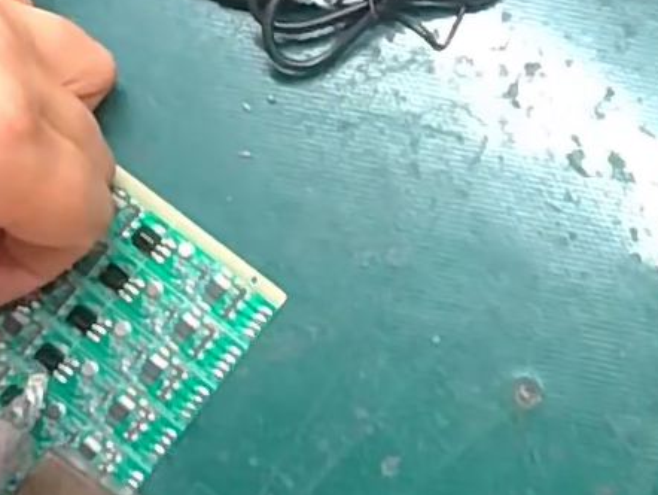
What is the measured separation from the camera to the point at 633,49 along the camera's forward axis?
235mm

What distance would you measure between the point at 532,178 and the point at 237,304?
9.0cm

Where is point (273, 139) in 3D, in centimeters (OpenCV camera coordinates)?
(-1.6, -3.1, 24.0)

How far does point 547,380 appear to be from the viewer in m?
0.225

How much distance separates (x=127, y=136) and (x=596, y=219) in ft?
0.447

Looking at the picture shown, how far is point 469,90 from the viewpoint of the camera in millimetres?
237

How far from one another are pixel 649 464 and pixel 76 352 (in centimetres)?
15.7

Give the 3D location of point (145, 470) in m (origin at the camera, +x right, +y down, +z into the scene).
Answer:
(-0.048, 0.059, 0.228)

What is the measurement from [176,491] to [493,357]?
9.2 cm

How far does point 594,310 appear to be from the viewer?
22.6 centimetres

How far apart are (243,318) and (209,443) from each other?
34 mm

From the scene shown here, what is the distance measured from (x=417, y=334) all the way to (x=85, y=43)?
4.64 inches

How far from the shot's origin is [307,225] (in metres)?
0.237

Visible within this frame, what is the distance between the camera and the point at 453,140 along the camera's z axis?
0.775 ft

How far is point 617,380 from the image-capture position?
0.222m

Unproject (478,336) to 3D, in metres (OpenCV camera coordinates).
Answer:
(0.042, 0.024, 0.228)

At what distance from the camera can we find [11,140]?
175mm

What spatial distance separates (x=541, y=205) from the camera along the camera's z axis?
23.1 cm

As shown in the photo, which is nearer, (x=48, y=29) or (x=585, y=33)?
(x=48, y=29)
